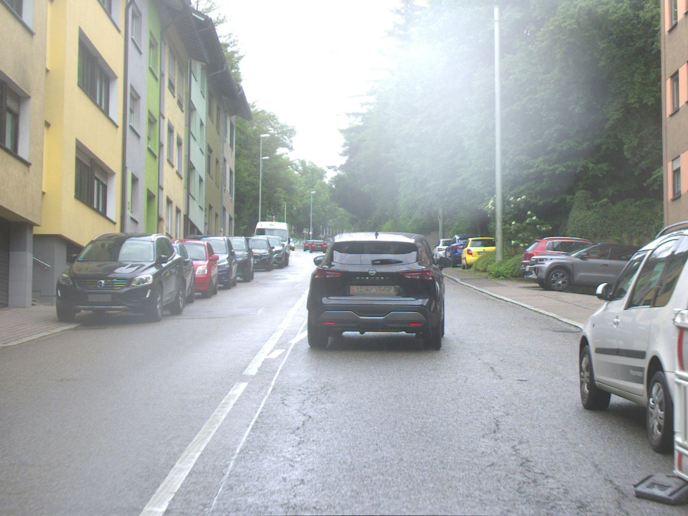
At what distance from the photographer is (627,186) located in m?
56.2

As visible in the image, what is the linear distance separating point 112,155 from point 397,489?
1231 inches

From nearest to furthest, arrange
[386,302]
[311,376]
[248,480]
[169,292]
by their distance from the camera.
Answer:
[248,480] < [311,376] < [386,302] < [169,292]

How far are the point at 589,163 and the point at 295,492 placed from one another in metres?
48.1

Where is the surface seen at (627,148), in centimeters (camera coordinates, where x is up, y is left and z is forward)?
(418, -1096, 5680)

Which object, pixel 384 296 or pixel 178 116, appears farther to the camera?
pixel 178 116

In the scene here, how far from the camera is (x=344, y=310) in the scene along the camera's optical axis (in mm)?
19034

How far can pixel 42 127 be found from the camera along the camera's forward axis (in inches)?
1223

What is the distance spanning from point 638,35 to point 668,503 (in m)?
47.0

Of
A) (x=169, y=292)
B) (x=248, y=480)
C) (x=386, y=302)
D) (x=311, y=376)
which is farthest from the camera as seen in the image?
(x=169, y=292)

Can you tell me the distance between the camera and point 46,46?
31.3 metres

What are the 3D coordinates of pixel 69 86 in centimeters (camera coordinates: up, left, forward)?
(398, 642, 3455)

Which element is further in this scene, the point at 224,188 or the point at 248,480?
the point at 224,188

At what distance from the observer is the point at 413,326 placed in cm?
1891

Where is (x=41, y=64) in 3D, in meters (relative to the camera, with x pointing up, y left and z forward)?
(4.01, 6.30, 30.78)

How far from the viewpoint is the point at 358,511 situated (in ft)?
26.9

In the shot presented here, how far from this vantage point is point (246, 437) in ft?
36.7

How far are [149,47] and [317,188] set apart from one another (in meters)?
28.2

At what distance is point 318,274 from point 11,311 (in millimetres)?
12126

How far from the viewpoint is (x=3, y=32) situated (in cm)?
2755

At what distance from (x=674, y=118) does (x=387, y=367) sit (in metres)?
31.3

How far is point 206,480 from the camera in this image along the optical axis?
9.30 m

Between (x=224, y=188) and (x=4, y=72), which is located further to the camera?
(x=224, y=188)
